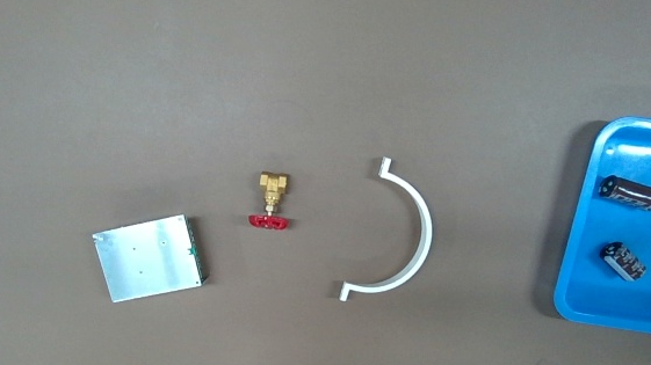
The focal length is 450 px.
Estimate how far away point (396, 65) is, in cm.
57.0
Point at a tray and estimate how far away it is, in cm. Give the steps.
Location: (593, 296)
Edge pixels: (602, 130), (602, 325)
Size in pixels = 325 - 130 = 195 px
Physical size ~ 25.1 cm
Distance = focal length * physical size / size in pixels = 450 * 25.1 / 195 = 57.9 cm
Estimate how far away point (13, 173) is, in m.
0.629
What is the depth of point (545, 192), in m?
0.588
